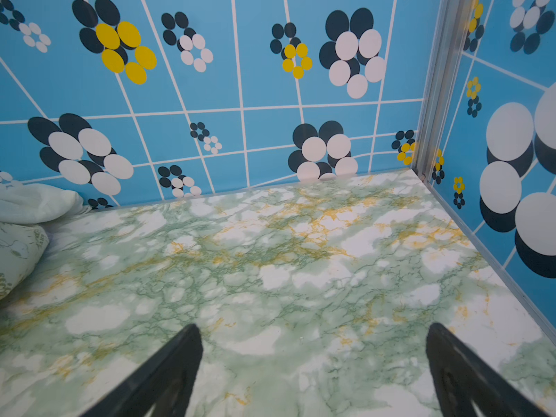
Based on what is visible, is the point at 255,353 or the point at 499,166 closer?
the point at 255,353

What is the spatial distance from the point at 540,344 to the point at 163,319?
43.9 centimetres

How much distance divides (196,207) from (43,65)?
1.039 feet

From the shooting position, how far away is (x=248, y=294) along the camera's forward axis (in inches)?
12.98

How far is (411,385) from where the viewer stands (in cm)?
21.9

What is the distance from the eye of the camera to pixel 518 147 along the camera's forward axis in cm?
27.7

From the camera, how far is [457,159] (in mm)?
403

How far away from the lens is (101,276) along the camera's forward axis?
0.402 m

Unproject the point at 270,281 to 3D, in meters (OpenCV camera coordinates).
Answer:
(-0.007, 0.097, 0.337)

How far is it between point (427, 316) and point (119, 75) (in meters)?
0.589

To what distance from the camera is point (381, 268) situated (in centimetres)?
31.9

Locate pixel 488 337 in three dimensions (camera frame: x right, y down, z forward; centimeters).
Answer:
(23.4, 13.5, 23.1)

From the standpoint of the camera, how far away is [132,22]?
396 mm

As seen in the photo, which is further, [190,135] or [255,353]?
[190,135]

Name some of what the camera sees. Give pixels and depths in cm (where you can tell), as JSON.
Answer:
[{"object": "blue flowered wall", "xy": [250, 91], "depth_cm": 44.1}, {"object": "white cloth", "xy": [22, 202]}, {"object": "green-marbled worktop", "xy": [286, 259], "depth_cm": 36.0}]

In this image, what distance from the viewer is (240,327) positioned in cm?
29.8

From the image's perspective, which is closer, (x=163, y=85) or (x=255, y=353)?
(x=255, y=353)

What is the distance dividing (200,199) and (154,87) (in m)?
0.206
